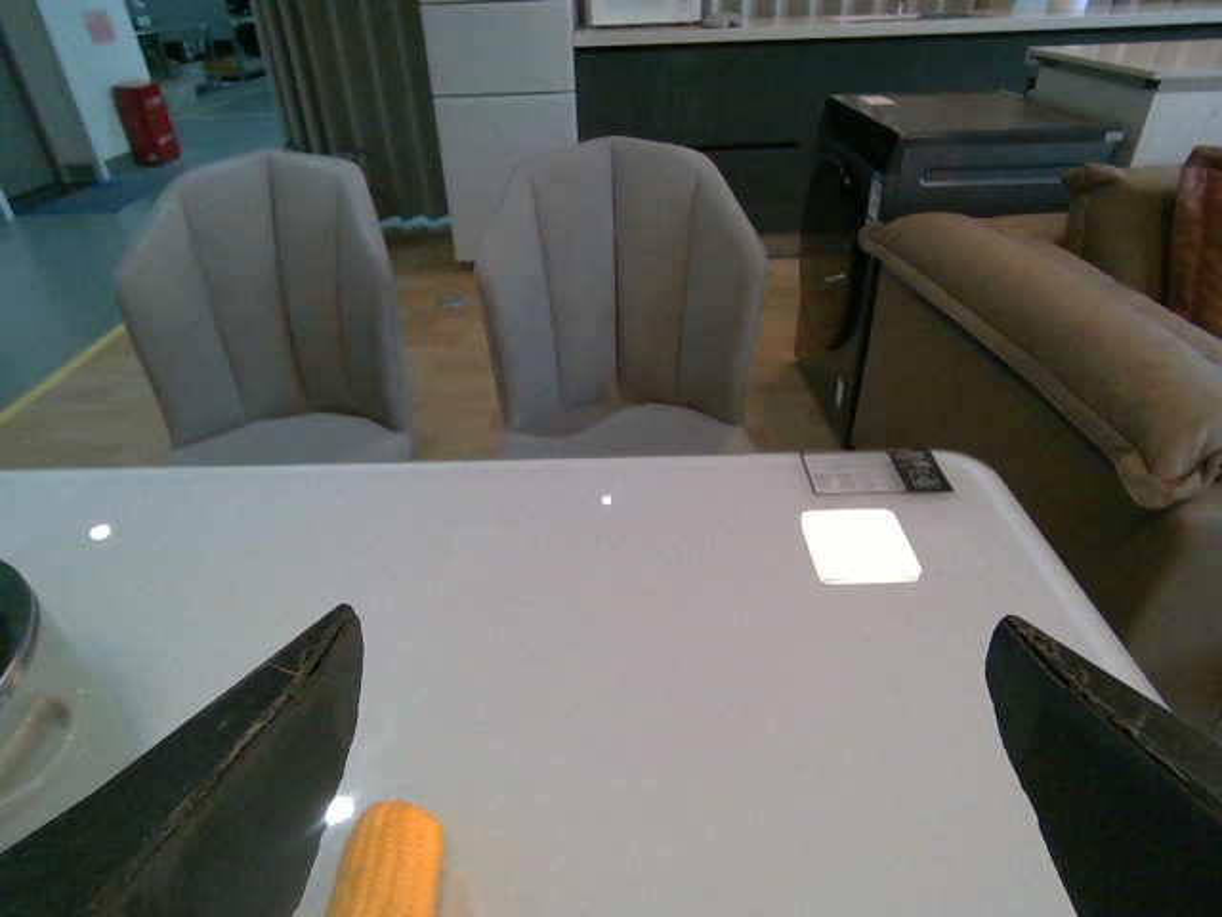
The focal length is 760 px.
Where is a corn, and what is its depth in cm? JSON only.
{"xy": [390, 854], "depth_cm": 37.9}
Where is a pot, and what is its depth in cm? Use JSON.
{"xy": [25, 690], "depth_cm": 37.8}
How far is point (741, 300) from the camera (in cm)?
111.8
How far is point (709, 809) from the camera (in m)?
0.462
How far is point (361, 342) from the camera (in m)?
1.229
